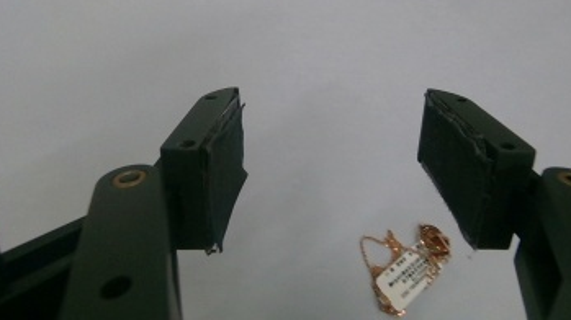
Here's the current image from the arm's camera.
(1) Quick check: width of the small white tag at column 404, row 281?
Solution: 1.6 centimeters
